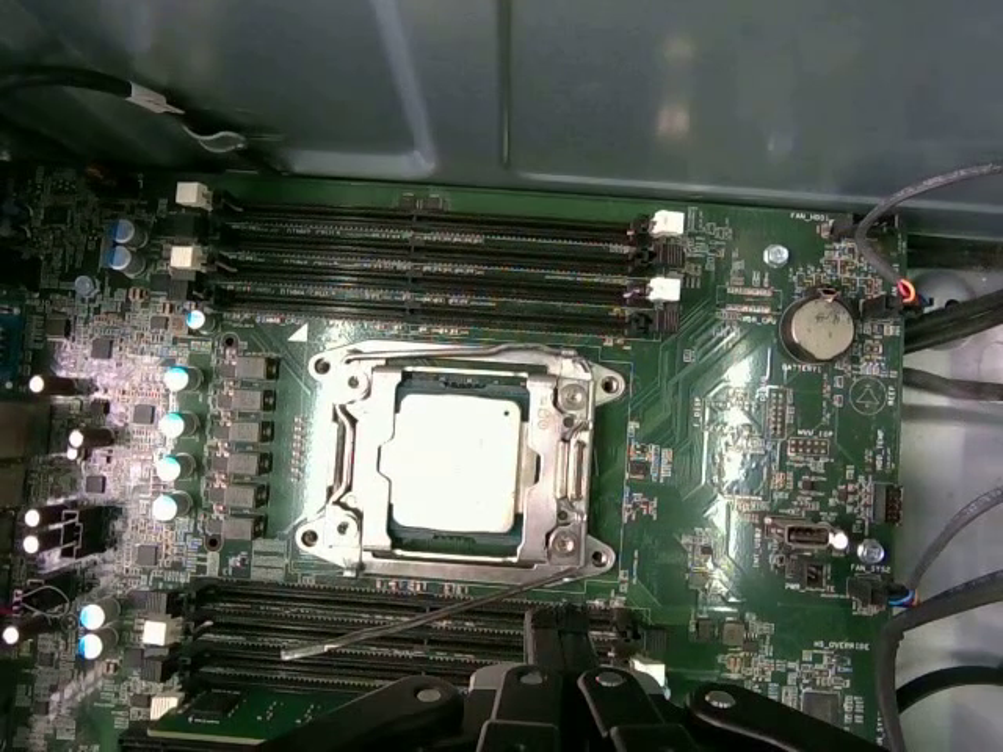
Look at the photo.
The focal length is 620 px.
Horizontally in the photo, is the path from the coin battery to the cpu cover seen at <563, 472> to the right or to the left?
Answer: left
From what you can see on screen, is the coin battery up or down from the cpu cover seen at <563, 472>?
Answer: up
Is a finger opening of 1 cm wide enough for the coin battery?
Answer: no
